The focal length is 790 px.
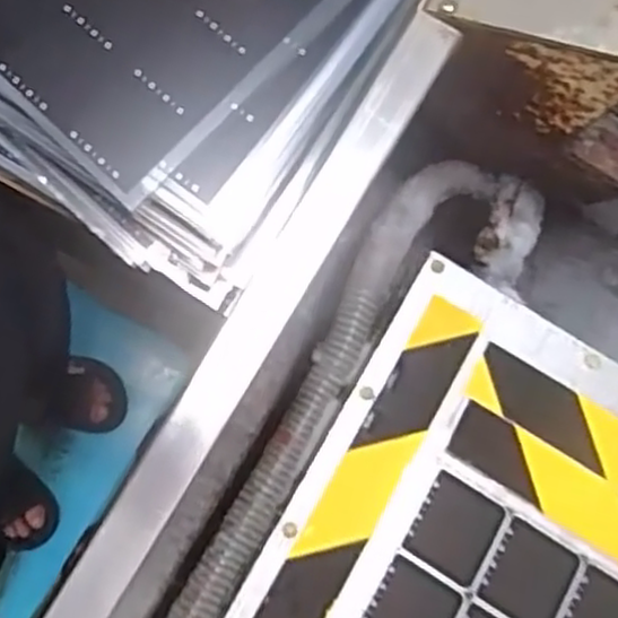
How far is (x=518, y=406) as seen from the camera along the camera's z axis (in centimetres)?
55.7

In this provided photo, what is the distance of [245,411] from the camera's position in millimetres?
710

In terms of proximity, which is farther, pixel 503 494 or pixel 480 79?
pixel 503 494

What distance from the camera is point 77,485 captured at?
126.4cm

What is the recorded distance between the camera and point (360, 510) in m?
0.528

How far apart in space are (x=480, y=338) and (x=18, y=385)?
299 millimetres

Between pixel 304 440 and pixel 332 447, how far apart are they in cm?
2.2

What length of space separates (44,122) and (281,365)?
13.96 inches

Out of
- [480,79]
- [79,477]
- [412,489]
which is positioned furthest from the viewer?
[79,477]

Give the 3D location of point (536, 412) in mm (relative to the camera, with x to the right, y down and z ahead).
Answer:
(143, 63, 559)

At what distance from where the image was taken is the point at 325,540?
522 millimetres

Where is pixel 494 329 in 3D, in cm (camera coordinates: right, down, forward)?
(11.8, 1.0, 55.5)

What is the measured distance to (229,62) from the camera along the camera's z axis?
0.447m

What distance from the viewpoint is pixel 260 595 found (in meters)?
0.516

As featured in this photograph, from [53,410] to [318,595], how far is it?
851 mm

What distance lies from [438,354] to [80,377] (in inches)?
33.07

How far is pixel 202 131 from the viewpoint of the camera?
0.439 meters

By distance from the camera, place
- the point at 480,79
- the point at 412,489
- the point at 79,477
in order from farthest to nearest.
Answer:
the point at 79,477 > the point at 412,489 > the point at 480,79

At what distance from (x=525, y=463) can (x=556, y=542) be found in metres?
0.049

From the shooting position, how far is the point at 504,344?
55.7cm

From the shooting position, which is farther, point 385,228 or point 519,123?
point 385,228

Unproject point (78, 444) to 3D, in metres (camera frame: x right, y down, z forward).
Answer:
(-0.372, 0.214, 1.265)
